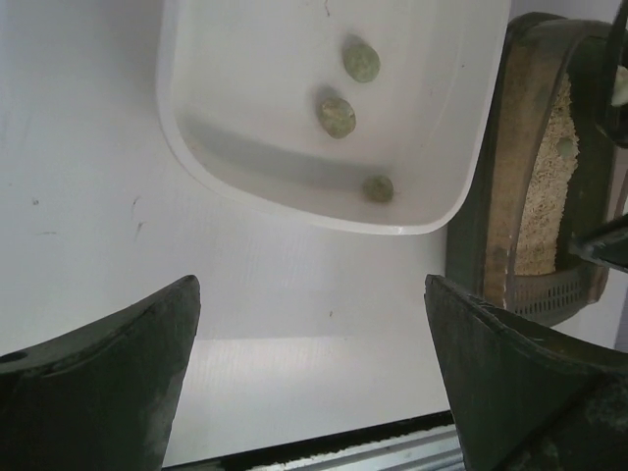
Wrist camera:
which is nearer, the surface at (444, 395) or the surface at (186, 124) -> surface at (186, 124)
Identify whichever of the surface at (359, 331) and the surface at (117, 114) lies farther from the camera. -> surface at (359, 331)
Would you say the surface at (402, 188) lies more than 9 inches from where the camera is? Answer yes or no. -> Yes
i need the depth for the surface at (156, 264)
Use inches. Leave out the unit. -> 11.7
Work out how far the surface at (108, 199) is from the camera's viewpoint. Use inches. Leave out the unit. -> 10.8
